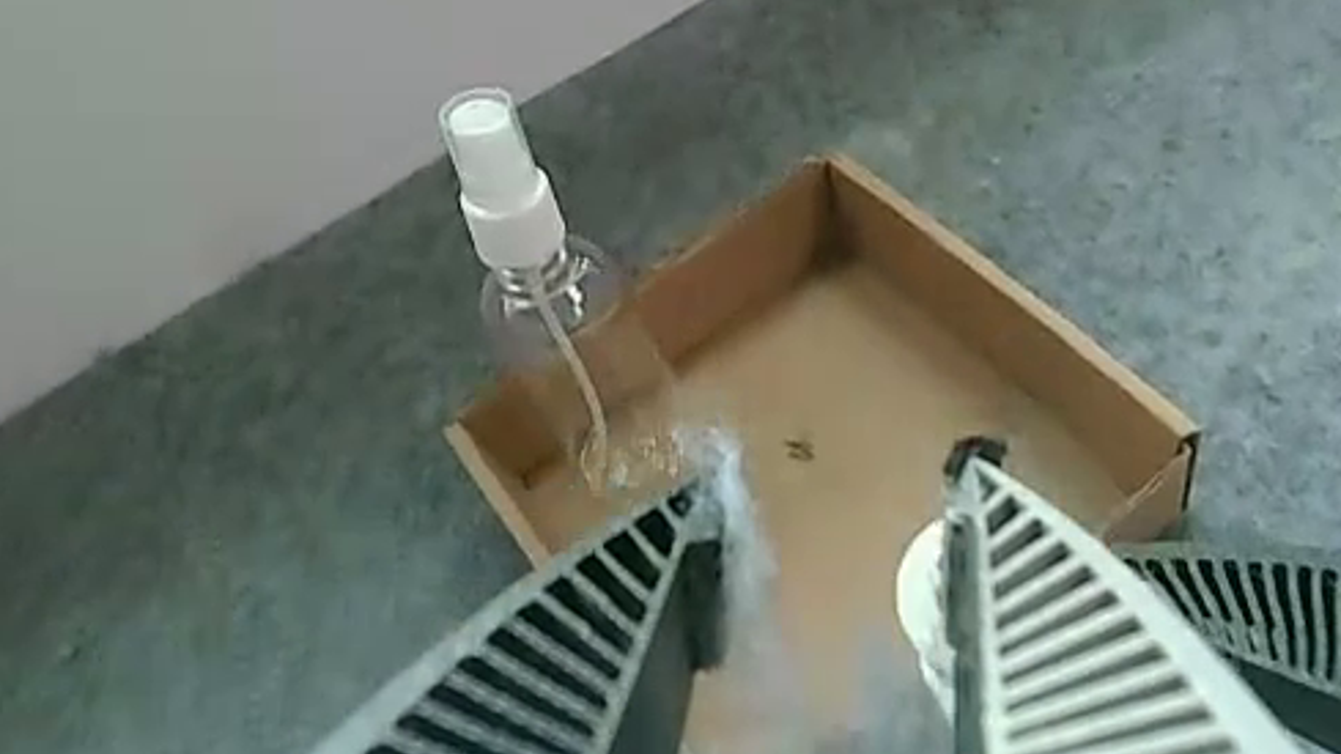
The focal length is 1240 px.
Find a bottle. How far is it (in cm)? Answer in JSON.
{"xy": [560, 319], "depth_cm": 32.5}
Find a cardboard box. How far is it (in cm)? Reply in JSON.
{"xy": [854, 338], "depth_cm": 40.0}
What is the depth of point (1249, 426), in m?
0.353
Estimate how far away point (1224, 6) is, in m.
0.461
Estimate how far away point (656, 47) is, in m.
0.518
